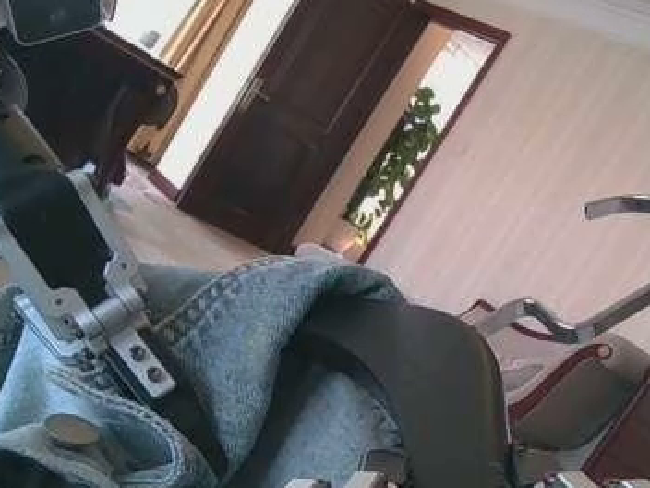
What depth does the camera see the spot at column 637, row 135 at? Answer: around 3.72 metres
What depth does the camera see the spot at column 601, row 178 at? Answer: around 3.79 metres
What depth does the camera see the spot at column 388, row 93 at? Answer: around 5.29 metres
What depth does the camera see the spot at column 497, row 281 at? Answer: around 4.02 metres
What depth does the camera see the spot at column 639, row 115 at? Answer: around 3.75 metres
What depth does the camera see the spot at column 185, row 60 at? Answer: around 4.64 metres
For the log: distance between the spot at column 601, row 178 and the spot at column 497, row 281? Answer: around 0.80 metres
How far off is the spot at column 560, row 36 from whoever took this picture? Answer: around 4.27 metres
